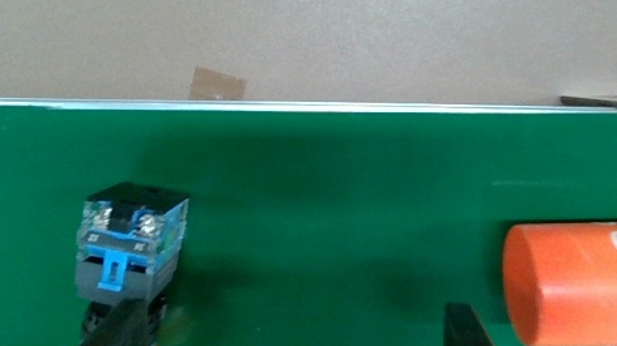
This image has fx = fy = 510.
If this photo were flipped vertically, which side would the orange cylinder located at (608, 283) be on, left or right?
right
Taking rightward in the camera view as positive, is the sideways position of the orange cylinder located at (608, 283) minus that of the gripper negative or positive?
positive
